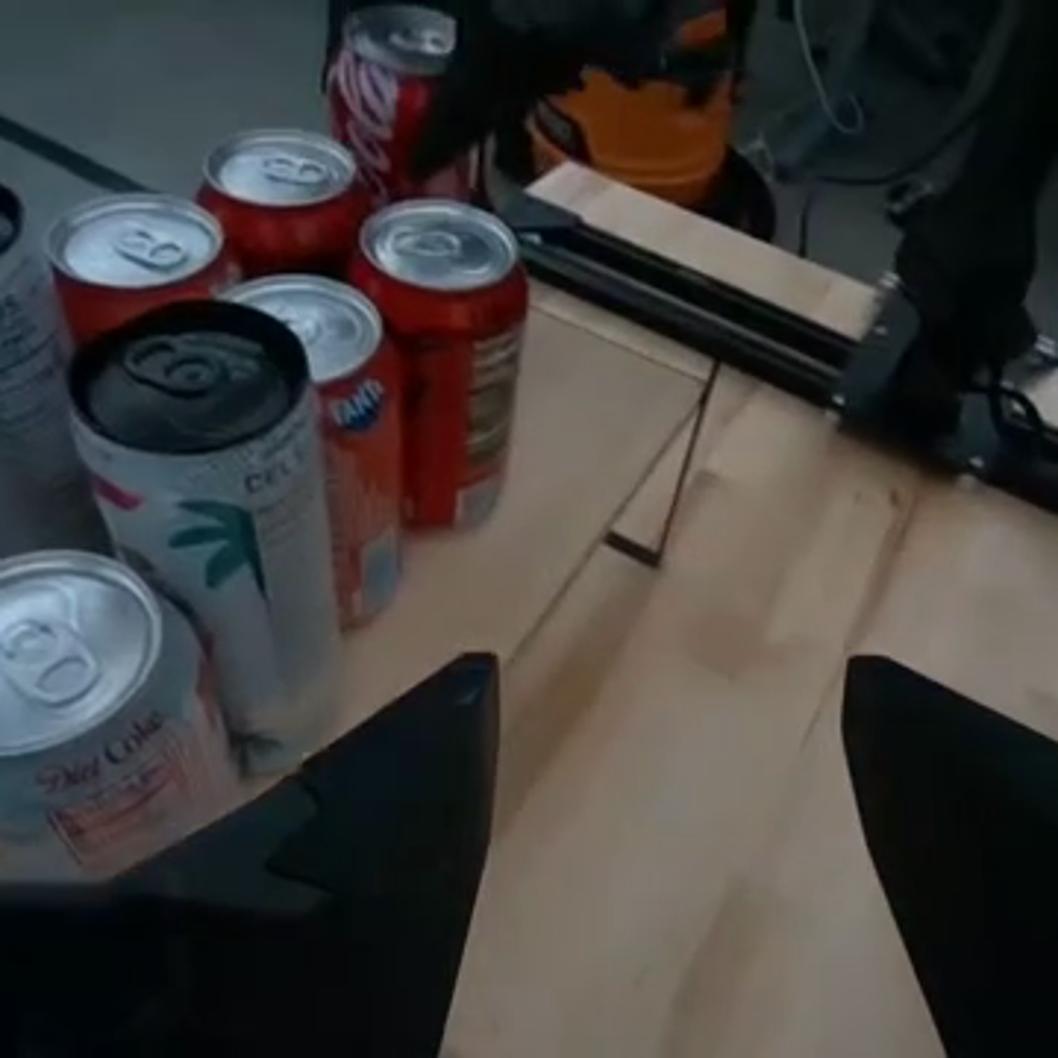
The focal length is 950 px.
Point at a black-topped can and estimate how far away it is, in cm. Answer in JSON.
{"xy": [189, 383], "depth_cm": 22.5}
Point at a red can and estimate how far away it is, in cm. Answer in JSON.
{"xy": [439, 274], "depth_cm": 31.8}
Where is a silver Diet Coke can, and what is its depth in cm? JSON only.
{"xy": [60, 715], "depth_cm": 19.8}
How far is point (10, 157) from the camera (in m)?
2.219
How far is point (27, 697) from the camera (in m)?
0.199
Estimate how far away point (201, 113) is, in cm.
251.6
